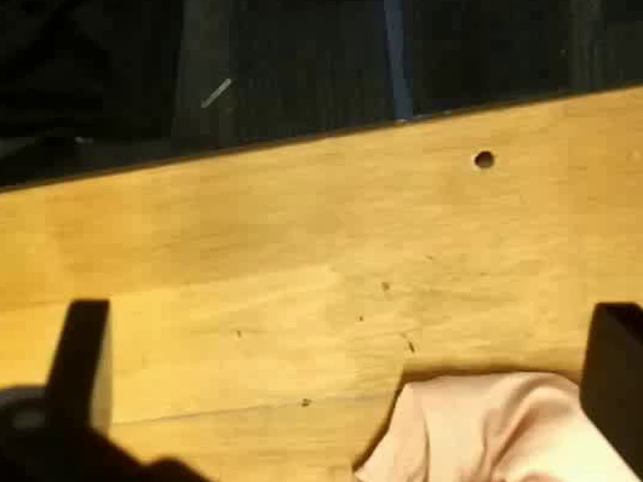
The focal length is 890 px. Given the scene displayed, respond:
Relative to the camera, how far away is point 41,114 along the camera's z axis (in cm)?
136.0

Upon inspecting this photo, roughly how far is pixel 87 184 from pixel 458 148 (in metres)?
0.193

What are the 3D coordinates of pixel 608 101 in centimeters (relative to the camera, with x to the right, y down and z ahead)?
(13.5, -6.7, 44.9)

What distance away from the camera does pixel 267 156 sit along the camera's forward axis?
0.459m

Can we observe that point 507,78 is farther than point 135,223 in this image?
Yes

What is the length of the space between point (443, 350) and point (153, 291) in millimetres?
158

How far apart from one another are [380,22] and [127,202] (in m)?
1.010

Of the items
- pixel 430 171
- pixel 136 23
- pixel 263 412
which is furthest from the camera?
pixel 136 23

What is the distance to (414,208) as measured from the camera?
0.465 m

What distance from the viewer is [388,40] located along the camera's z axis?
1.407 meters

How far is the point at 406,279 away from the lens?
0.476m

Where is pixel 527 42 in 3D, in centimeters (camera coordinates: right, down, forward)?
(30.9, -30.4, 141.0)

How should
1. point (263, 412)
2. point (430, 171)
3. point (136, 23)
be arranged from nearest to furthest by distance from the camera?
point (430, 171) < point (263, 412) < point (136, 23)

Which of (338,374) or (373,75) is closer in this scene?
(338,374)

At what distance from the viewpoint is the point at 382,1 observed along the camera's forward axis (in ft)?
4.578

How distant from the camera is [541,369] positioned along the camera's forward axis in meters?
0.487

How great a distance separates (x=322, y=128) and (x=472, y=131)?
101.0cm

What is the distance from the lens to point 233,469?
509mm

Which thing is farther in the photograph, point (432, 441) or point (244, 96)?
point (244, 96)

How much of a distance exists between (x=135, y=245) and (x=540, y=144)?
21.3 cm

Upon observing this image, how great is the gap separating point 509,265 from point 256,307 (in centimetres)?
13.2

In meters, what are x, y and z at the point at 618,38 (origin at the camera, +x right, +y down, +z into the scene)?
(0.438, -0.306, 1.407)

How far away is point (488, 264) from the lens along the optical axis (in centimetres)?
47.3
